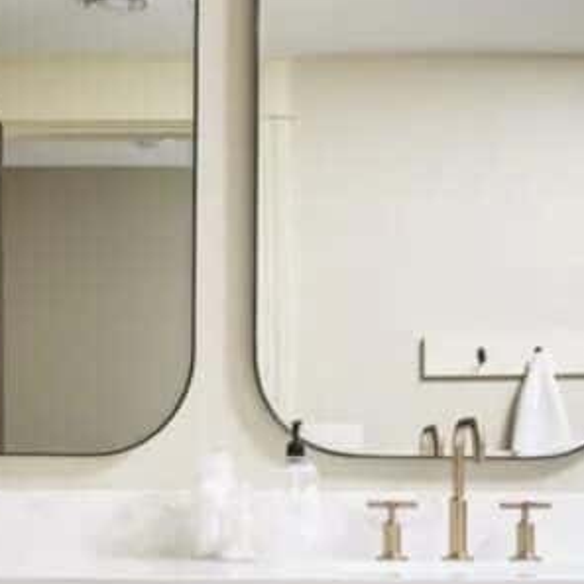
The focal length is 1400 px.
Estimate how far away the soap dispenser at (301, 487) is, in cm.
223.6
